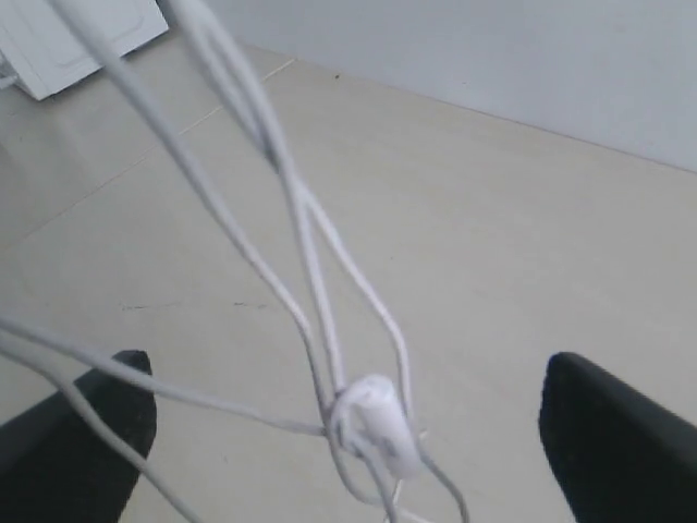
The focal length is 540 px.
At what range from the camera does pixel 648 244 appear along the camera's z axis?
44.0 cm

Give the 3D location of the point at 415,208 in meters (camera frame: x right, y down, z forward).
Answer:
(0.070, -0.032, 0.544)

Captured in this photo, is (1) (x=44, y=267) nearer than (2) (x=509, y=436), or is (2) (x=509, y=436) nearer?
(2) (x=509, y=436)

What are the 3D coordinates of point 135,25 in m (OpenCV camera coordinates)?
(-0.413, -0.420, 1.060)

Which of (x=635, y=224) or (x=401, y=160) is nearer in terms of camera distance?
(x=635, y=224)

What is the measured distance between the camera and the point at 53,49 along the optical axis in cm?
99.2

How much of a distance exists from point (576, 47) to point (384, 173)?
221 mm

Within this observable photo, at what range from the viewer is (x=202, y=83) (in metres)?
0.893

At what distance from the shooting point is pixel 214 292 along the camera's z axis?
537 mm

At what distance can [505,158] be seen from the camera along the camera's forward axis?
55.9cm

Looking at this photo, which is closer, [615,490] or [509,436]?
[615,490]

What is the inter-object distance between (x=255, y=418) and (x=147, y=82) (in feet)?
2.429

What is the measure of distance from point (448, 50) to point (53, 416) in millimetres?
594

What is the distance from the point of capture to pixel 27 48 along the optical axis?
96.6cm

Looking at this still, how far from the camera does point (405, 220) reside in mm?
536

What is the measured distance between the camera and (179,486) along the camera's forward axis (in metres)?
0.402

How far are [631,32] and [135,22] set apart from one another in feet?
3.042
